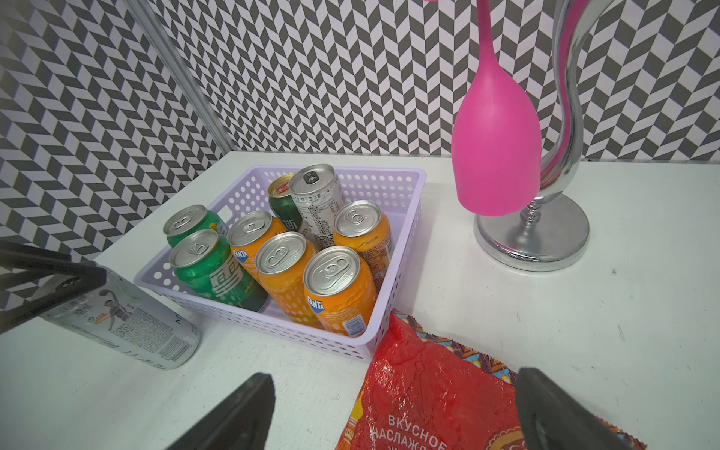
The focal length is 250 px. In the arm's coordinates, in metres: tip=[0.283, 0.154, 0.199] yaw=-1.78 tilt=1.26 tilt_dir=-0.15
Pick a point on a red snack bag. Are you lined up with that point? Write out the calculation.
Red snack bag: pixel (433, 400)
Going straight down, the gripper lands: below the picture
Error right in the picture ≈ 0.021 m
Error up in the picture ≈ 0.028 m
Picture right, in the arm's axes = (cos(yaw), sin(yaw)) = (cos(-1.78), sin(-1.78)) = (-0.208, -0.978)
Picture up, in the arm's axes = (-sin(yaw), cos(yaw)) = (0.978, -0.208)
Move = error right * picture right + error up * picture up = 0.021 * (-0.208, -0.978) + 0.028 * (0.978, -0.208) = (0.023, -0.026) m
Target = tip + move = (0.283, 0.154) + (0.023, -0.026) = (0.306, 0.128) m
Length of the move = sqrt(0.023^2 + (-0.026)^2) = 0.035 m
Lined up (within 0.02 m)? 0.035 >= 0.02, so no
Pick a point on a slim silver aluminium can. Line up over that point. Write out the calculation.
Slim silver aluminium can: pixel (113, 314)
Going straight down, the gripper lands: below the picture
Error right in the picture ≈ -0.270 m
Error up in the picture ≈ 0.085 m
Picture right, in the arm's axes = (cos(yaw), sin(yaw)) = (cos(-1.78), sin(-1.78)) = (-0.208, -0.978)
Picture up, in the arm's axes = (-sin(yaw), cos(yaw)) = (0.978, -0.208)
Move = error right * picture right + error up * picture up = -0.270 * (-0.208, -0.978) + 0.085 * (0.978, -0.208) = (0.139, 0.246) m
Target = tip + move = (0.283, 0.154) + (0.139, 0.246) = (0.422, 0.400) m
Length of the move = sqrt(0.139^2 + 0.246^2) = 0.283 m
Lined up before the move (within 0.02 m)? 0.283 >= 0.02, so no
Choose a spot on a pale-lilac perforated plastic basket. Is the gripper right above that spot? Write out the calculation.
Pale-lilac perforated plastic basket: pixel (388, 186)
Going straight down, the gripper lands: below the picture
Error right in the picture ≈ -0.007 m
Error up in the picture ≈ 0.297 m
Picture right, in the arm's axes = (cos(yaw), sin(yaw)) = (cos(-1.78), sin(-1.78)) = (-0.208, -0.978)
Picture up, in the arm's axes = (-sin(yaw), cos(yaw)) = (0.978, -0.208)
Move = error right * picture right + error up * picture up = -0.007 * (-0.208, -0.978) + 0.297 * (0.978, -0.208) = (0.292, -0.055) m
Target = tip + move = (0.283, 0.154) + (0.292, -0.055) = (0.575, 0.099) m
Length of the move = sqrt(0.292^2 + (-0.055)^2) = 0.297 m
Lined up (within 0.02 m)? 0.297 >= 0.02, so no
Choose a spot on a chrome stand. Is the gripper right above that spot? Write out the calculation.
Chrome stand: pixel (536, 239)
Going straight down, the gripper lands: below the picture
Error right in the picture ≈ 0.178 m
Error up in the picture ≈ 0.198 m
Picture right, in the arm's axes = (cos(yaw), sin(yaw)) = (cos(-1.78), sin(-1.78)) = (-0.208, -0.978)
Picture up, in the arm's axes = (-sin(yaw), cos(yaw)) = (0.978, -0.208)
Move = error right * picture right + error up * picture up = 0.178 * (-0.208, -0.978) + 0.198 * (0.978, -0.208) = (0.157, -0.215) m
Target = tip + move = (0.283, 0.154) + (0.157, -0.215) = (0.440, -0.061) m
Length of the move = sqrt(0.157^2 + (-0.215)^2) = 0.266 m
Lined up (within 0.02 m)? 0.266 >= 0.02, so no
